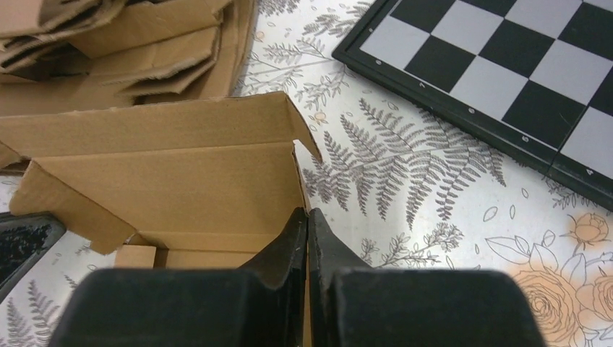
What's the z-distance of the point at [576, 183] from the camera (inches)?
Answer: The depth is 7.0 inches.
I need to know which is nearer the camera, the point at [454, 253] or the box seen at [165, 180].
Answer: The box seen at [165, 180] sits closer.
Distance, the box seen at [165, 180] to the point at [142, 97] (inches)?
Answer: Around 5.5 inches.
